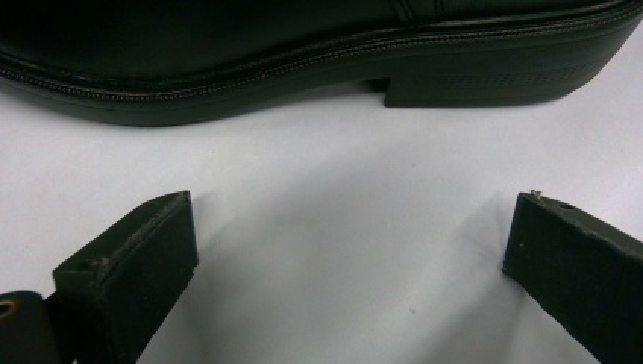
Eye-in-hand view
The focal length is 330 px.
Taking 10 centimetres as the threshold, is the spot at (166, 241) beyond it from the camera? Yes or no?
No
Checking: how far is the spot at (407, 31) from the spot at (166, 241)? [centimetres] Number only.
9.5
distance from camera to the spot at (402, 120)? [centimetres] Number only.
13.9
Tell me how far into the scene the spot at (62, 200) sits, measured from the camera. [centimetres] Number only.
12.3
The spot at (407, 31) and the spot at (540, 93): which is further from the camera?
spot at (540, 93)
How far is the spot at (402, 120) to the spot at (442, 181)? [centimetres] Number only.
3.1
